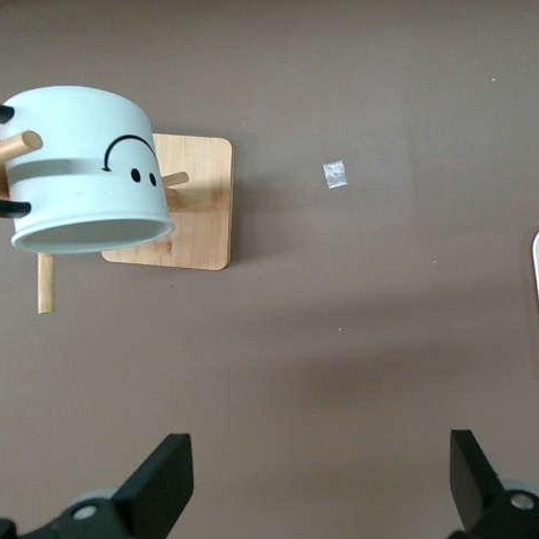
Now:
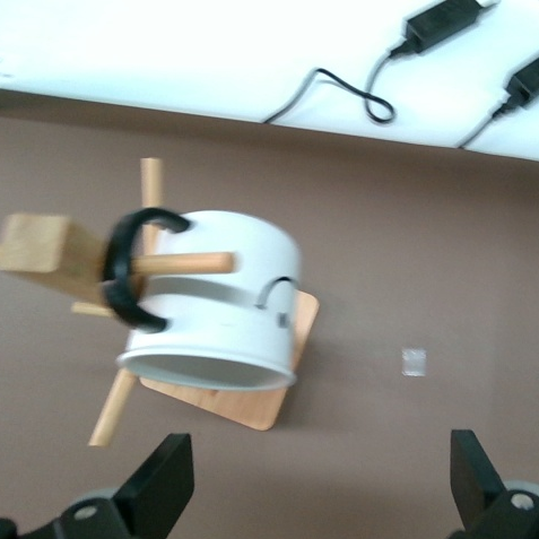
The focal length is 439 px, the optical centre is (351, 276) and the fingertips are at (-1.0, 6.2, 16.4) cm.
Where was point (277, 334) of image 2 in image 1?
[137, 188]
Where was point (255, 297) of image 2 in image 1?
[100, 162]
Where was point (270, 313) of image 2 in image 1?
[119, 172]
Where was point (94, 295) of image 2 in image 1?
out of view
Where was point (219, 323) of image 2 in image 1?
[73, 193]
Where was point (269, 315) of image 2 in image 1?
[119, 174]
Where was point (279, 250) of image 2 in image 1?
[109, 111]
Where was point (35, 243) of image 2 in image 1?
out of view
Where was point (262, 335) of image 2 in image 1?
[121, 192]
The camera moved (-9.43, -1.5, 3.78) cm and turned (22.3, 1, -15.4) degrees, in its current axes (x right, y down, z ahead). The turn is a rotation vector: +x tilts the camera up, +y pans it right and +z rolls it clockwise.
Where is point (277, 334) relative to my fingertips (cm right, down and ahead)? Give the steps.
In image 1: (137, 188)
Lens distortion: small
With the camera's turn undone = (137, 188) rotated by (-22.3, -1, 15.4) degrees = (141, 305)
Shift in x = 141 − 277 = -136 px
Pixels from centre = 141 − 351 = -210 px
Depth = (focal length × move right − pixels from centre × move ahead) / shift = (439 × (-9.43) − (-210) × 3.78) / (-136) = (-4139.77 − (-793.8)) / (-136) = -3345.97 / (-136) = 24.6 cm
Right of the camera = (x − centre x) × depth / focal length = (277 − 351) × 24.6 / 439 = -4.1 cm
Down from the camera = (y − centre y) × depth / focal length = (334 − 276) × 24.6 / 439 = 3.3 cm
Offset = (right, down, depth) − fingertips = (-4.1, 3.3, 24.6) − (-1.0, 6.2, 16.4) = (-3.1, -2.9, 8.2) cm
Would the fingertips close on that exact spot? no
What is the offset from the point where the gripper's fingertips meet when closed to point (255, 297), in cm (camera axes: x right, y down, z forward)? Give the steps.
In image 1: (100, 162)
Lens distortion: small
With the camera's turn undone = (100, 162) rotated by (-22.3, -1, 15.4) degrees = (118, 272)
Shift in x = 118 − 255 = -137 px
Pixels from centre = 118 − 351 = -233 px
Depth = (focal length × move right − pixels from centre × move ahead) / shift = (439 × (-9.43) − (-233) × 3.78) / (-137) = (-4139.77 − (-880.74)) / (-137) = -3259.03 / (-137) = 23.8 cm
Right of the camera = (x − centre x) × depth / focal length = (255 − 351) × 23.8 / 439 = -5.2 cm
Down from the camera = (y − centre y) × depth / focal length = (297 − 276) × 23.8 / 439 = 1.1 cm
Offset = (right, down, depth) − fingertips = (-5.2, 1.1, 23.8) − (-1.0, 6.2, 16.4) = (-4.2, -5.1, 7.4) cm
Would the fingertips close on that exact spot? no
